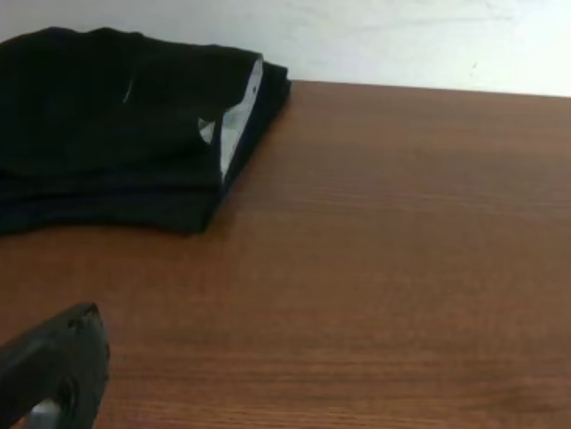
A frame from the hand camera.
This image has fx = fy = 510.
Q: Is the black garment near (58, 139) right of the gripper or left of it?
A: Left
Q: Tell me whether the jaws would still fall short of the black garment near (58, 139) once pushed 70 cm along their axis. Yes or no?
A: No
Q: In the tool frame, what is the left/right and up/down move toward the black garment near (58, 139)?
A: 22.7 cm to the left and 9.0 cm down
